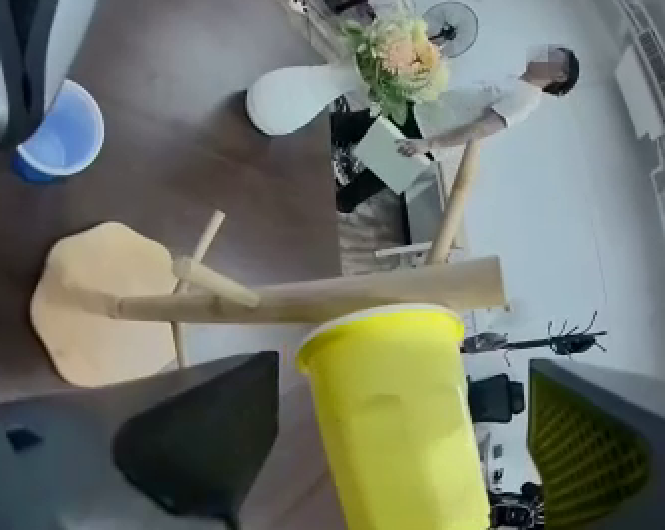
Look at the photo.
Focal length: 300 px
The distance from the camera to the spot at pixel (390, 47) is 0.30 m.
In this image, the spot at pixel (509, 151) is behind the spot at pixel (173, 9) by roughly 2.42 m.
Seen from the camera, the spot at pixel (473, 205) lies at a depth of 2.96 m.
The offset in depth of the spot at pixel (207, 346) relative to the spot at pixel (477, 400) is -2.36 m.
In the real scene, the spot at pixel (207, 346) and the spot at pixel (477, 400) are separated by 3.08 m, point to point.
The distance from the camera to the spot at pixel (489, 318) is 2.82 m.
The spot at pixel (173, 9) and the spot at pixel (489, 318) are 3.21 m apart.
